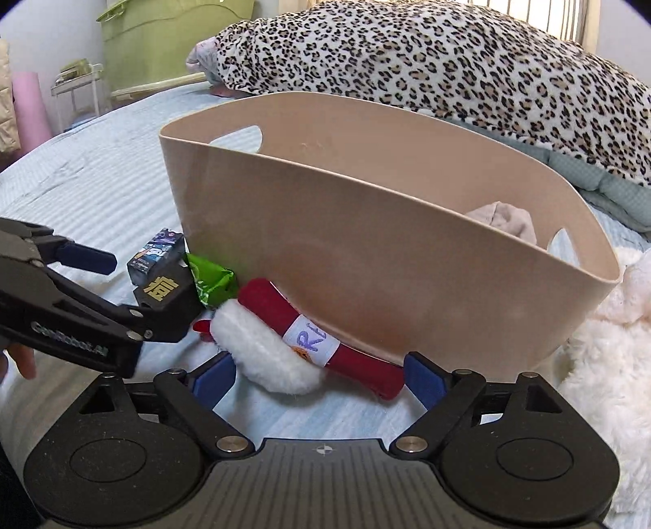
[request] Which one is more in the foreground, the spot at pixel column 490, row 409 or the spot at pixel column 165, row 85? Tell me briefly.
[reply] The nearer one is the spot at pixel column 490, row 409.
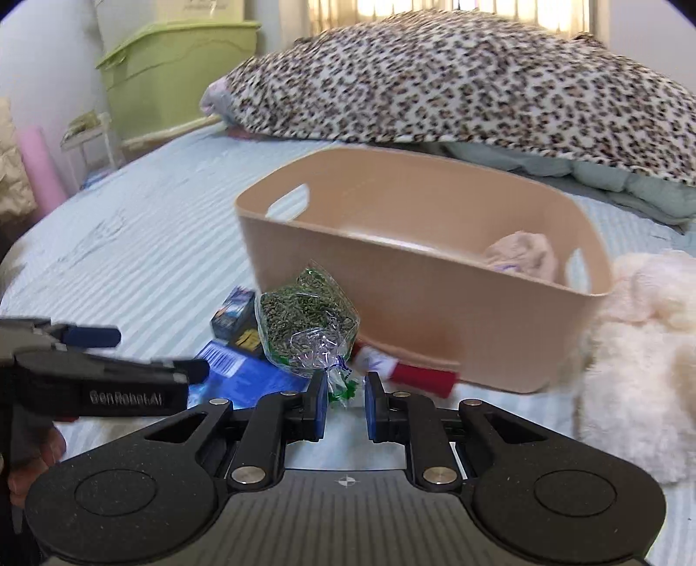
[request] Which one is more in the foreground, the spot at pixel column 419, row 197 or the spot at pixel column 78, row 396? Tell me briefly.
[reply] The nearer one is the spot at pixel column 78, row 396.
